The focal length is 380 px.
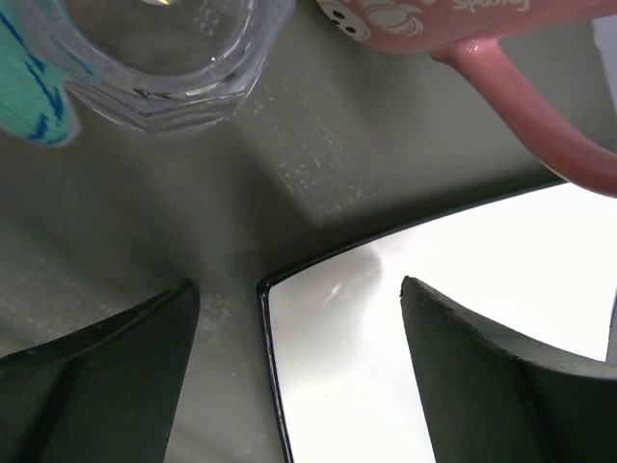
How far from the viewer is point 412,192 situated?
0.174 m

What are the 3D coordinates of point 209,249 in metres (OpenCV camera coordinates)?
(-0.039, 0.006, 0.150)

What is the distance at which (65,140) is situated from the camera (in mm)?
122

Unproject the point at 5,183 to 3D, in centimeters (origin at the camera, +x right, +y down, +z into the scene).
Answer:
(-9.7, -1.6, 12.0)

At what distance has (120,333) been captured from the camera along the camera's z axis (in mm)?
90

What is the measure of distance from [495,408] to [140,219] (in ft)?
0.406

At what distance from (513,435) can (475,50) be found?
0.112 m

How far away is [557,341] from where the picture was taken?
0.768ft

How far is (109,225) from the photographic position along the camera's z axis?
0.134 meters

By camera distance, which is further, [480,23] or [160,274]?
[160,274]

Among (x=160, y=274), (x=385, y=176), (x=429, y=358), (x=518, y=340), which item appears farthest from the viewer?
(x=385, y=176)

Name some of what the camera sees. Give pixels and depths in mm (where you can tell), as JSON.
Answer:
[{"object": "pink cup", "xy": [463, 19], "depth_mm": 95}, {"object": "small clear glass", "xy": [164, 58]}, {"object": "pale plate", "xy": [386, 318], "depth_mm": 180}]

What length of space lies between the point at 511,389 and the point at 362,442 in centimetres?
15.0

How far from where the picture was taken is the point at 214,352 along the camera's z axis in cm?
16.4

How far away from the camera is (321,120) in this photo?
0.150 m

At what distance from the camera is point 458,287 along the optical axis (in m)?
0.189

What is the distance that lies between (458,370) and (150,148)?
0.391 ft
